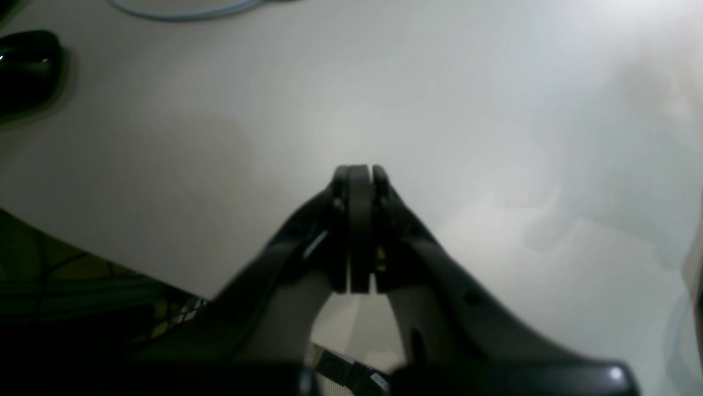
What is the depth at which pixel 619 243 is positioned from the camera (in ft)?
0.597

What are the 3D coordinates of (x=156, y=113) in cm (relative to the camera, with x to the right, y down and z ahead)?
(-15.9, -6.9, 23.4)

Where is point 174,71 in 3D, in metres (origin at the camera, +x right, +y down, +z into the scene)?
(-0.149, -0.106, 0.242)

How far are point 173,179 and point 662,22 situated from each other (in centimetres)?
37.6

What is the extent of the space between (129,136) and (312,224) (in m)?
0.228

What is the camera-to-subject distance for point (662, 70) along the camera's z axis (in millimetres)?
204

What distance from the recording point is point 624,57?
8.20 inches

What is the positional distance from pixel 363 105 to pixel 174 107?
5.88 inches

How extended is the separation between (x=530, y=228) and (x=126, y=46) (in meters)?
0.349

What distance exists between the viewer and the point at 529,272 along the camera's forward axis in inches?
7.20

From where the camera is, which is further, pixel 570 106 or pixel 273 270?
pixel 570 106

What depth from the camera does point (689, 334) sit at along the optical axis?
168mm

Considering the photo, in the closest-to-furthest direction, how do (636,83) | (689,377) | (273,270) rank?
(273,270)
(689,377)
(636,83)

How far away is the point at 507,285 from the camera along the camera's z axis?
0.182m

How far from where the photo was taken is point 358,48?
23.0 cm

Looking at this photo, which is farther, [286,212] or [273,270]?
[286,212]

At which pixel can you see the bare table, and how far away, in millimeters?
(439,110), 212 millimeters

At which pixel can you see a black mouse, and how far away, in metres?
(27, 72), 0.242 metres

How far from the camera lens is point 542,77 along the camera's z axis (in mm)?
210
